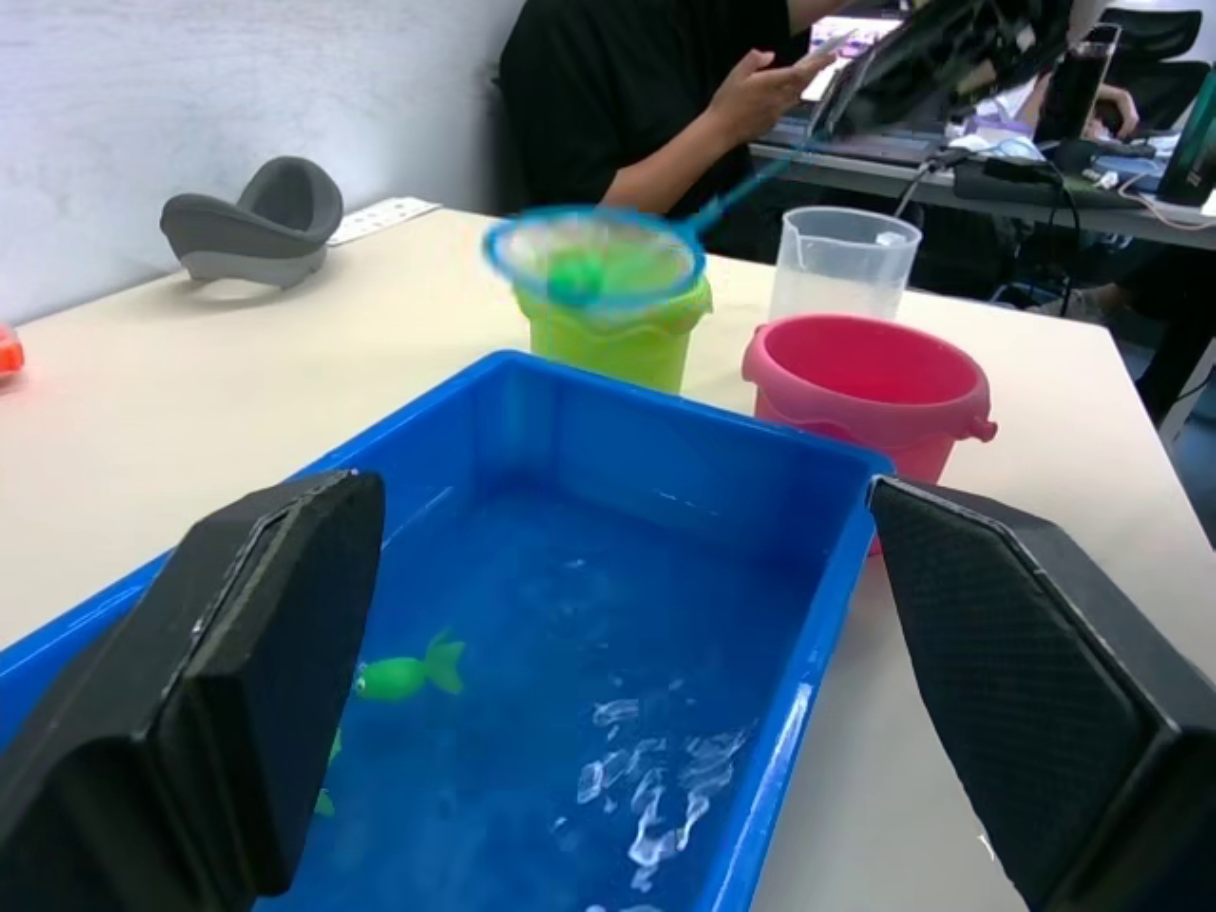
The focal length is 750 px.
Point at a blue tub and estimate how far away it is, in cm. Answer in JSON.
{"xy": [639, 555], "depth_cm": 35.8}
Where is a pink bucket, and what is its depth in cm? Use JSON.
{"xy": [876, 384], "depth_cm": 42.0}
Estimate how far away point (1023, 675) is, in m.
0.068
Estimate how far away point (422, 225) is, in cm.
87.1
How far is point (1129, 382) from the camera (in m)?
0.597
